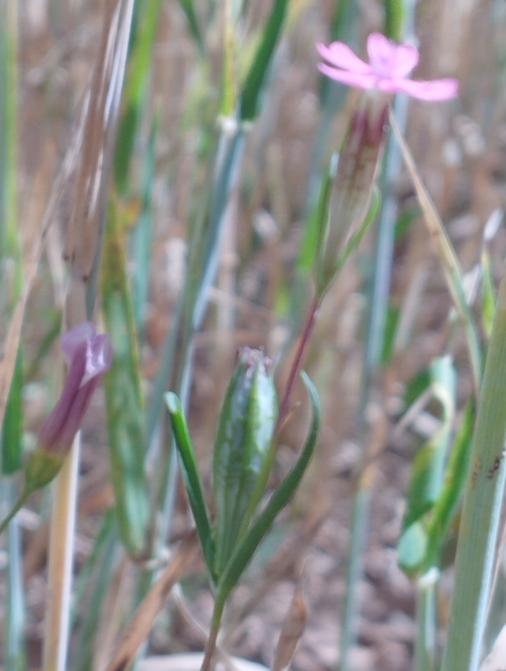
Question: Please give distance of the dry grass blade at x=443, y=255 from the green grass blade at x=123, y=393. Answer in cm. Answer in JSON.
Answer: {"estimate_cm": 3.0}

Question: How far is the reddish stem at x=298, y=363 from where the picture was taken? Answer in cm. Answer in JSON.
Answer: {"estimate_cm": 7.8}

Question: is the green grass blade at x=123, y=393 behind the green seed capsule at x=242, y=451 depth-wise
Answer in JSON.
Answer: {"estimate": true}

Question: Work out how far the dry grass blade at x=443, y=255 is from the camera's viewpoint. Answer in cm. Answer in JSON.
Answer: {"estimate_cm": 10.2}

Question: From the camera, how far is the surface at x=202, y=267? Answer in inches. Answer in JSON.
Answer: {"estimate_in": 4.1}

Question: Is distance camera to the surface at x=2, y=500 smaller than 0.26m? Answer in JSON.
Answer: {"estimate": true}

